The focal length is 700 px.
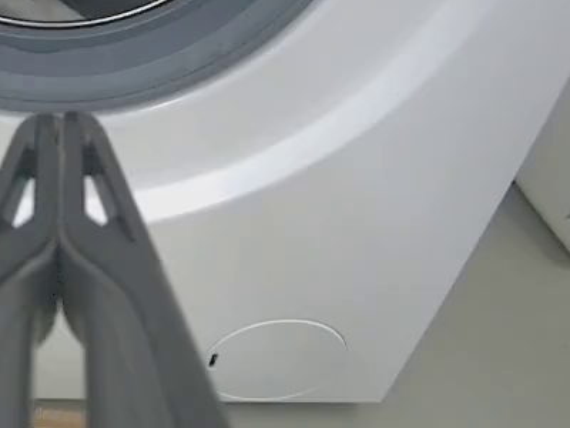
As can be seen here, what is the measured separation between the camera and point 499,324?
0.83 m

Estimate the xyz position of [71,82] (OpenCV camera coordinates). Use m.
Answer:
(-0.124, -0.076, 0.397)

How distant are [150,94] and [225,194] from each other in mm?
85

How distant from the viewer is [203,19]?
0.41 metres

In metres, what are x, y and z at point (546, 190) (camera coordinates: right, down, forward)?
(0.296, -0.033, 0.944)

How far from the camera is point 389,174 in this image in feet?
1.58

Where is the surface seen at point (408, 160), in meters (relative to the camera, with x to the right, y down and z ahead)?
(0.073, -0.034, 0.476)

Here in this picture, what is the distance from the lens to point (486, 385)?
2.529ft

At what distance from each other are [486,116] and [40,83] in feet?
0.89

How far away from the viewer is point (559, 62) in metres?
0.45

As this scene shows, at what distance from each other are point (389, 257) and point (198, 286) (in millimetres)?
135

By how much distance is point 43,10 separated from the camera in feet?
1.47

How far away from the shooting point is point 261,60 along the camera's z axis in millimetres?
422

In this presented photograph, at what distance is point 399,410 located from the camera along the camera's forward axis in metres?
0.72

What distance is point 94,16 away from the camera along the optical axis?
17.84 inches

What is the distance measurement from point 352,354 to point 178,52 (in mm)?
317
